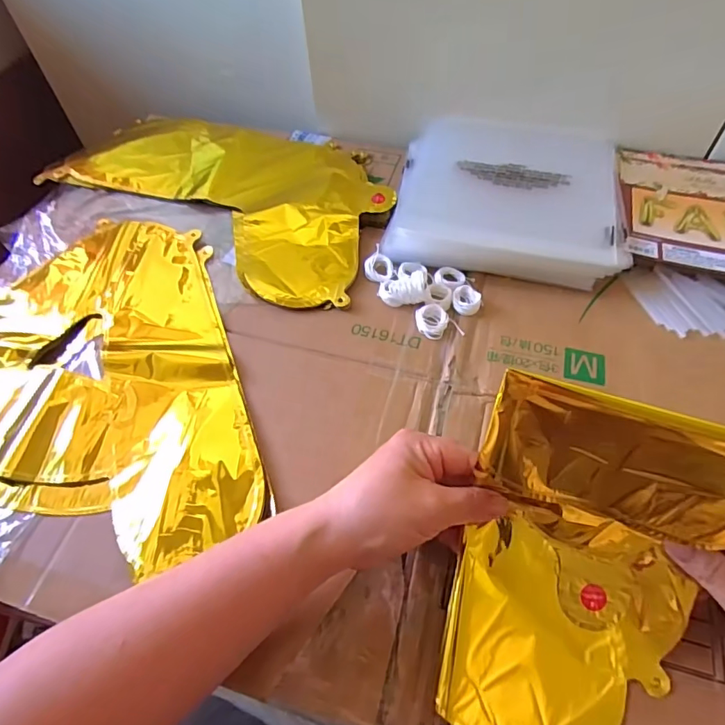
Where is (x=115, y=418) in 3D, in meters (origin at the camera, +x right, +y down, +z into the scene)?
(-0.205, 0.046, 0.412)

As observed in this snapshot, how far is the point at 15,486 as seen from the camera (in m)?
0.39

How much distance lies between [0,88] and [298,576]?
3.438 feet

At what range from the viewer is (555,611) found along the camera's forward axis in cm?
30.5

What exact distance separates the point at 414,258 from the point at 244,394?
0.21m

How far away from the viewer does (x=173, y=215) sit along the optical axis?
22.00 inches

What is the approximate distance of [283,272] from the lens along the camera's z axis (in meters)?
0.49

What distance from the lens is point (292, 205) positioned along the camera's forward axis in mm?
547

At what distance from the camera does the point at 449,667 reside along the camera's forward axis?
29.2cm

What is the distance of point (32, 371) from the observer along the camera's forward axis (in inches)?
17.65

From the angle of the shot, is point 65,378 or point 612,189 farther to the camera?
point 612,189

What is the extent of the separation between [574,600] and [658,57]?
2.179 ft

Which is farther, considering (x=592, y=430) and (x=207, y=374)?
(x=207, y=374)

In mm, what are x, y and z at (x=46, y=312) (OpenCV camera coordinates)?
(-311, -49, 489)

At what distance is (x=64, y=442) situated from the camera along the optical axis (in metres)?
0.40

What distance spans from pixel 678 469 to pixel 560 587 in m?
0.12

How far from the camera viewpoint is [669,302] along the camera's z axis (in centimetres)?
45.7

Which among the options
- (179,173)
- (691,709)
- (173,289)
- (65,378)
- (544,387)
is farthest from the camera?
(179,173)

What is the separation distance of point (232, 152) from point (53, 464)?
0.41 m

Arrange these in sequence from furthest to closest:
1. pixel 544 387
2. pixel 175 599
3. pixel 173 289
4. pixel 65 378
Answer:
pixel 173 289, pixel 65 378, pixel 175 599, pixel 544 387

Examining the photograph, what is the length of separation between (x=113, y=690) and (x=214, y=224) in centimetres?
43.8

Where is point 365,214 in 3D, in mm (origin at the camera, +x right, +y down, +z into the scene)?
(3, -157, 528)

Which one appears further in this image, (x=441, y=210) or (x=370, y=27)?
(x=370, y=27)
